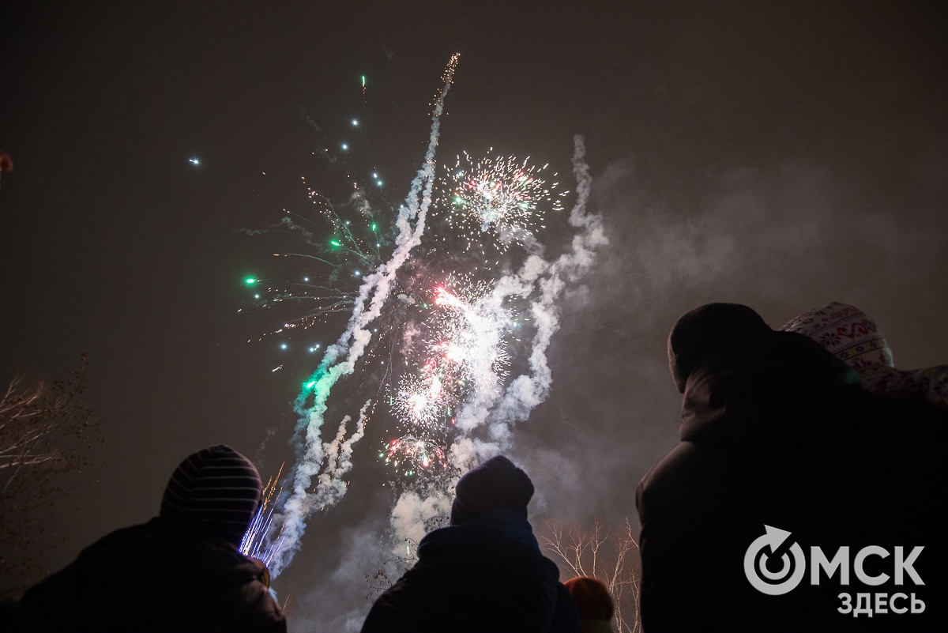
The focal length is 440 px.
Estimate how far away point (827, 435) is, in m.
0.603
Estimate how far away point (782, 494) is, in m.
0.607
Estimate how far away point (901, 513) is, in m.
0.564
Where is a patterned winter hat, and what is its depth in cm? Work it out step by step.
Pixel: (844, 334)
Edge pixels: (800, 314), (894, 363)
Apparent size = √((894 - 800)² + (363 - 314)²) = 106 px
Real size ≈ 22.4 cm
Depth = focal length · real size / apparent size = 440 · 22.4 / 106 = 93.0 cm
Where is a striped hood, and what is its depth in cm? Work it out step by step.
Pixel: (213, 493)
Edge pixels: (161, 500), (261, 487)
Apparent size = √((261 - 161)² + (500 - 487)²) = 101 px
Real size ≈ 19.8 cm
Depth = focal length · real size / apparent size = 440 · 19.8 / 101 = 86.3 cm
